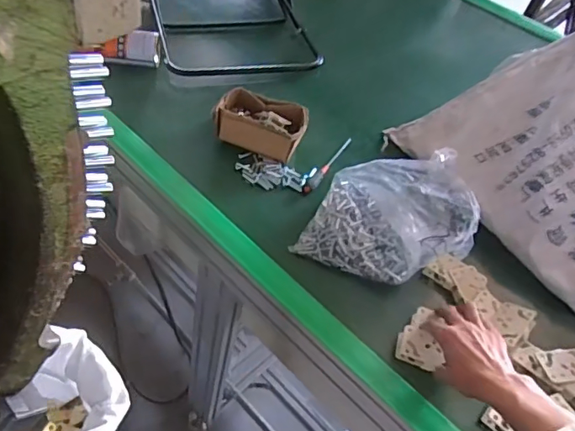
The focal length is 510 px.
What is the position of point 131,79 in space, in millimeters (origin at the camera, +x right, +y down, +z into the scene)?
(-305, -265, 966)

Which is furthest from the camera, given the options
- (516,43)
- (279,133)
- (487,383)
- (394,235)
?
(516,43)

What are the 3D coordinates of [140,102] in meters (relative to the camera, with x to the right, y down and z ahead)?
(-0.273, -0.209, 0.920)

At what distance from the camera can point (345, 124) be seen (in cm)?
101.0

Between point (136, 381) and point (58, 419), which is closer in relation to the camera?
point (58, 419)

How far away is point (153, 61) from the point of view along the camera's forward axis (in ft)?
3.30

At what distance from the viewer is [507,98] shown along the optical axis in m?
0.95

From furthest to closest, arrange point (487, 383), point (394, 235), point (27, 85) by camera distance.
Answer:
point (394, 235) → point (487, 383) → point (27, 85)

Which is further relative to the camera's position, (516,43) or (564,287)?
(516,43)

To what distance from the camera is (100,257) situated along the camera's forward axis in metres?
1.42

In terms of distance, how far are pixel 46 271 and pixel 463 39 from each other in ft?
6.04

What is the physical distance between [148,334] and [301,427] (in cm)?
50.0

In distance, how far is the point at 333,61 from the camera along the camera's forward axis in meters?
2.10

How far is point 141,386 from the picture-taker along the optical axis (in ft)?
4.75

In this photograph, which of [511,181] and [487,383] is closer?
[487,383]

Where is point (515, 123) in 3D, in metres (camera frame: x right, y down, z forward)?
(0.369, -0.150, 0.892)

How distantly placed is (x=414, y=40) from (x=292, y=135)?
1.23 meters

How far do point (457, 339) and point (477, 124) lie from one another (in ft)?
1.50

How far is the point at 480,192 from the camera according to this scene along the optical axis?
2.854ft

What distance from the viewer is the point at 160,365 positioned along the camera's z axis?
145.0 cm

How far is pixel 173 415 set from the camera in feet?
4.39

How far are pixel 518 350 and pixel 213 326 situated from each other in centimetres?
49.8

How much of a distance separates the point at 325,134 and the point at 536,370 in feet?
1.72
